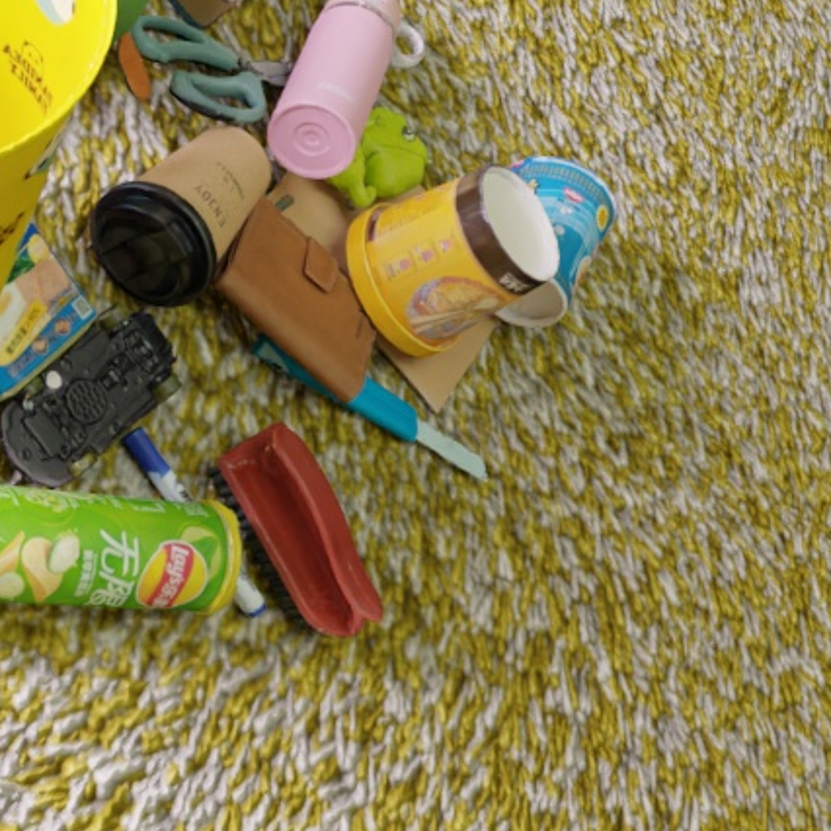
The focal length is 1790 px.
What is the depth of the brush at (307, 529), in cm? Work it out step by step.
Edge pixels: (248, 438), (355, 634)
Physical size across the line of sight ≈ 14.7 cm
Size in the image = √((355 − 248)² + (634 − 438)²) = 223 px
Distance = focal length × physical size / size in the image = 1790 × 14.7 / 223 = 118.0 cm
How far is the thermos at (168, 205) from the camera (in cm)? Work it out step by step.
Edge pixels: (102, 269), (272, 166)
Physical size across the line of sight ≈ 13.4 cm
Size in the image = √((272 − 102)² + (269 − 166)²) = 199 px
Distance = focal length × physical size / size in the image = 1790 × 13.4 / 199 = 120.5 cm
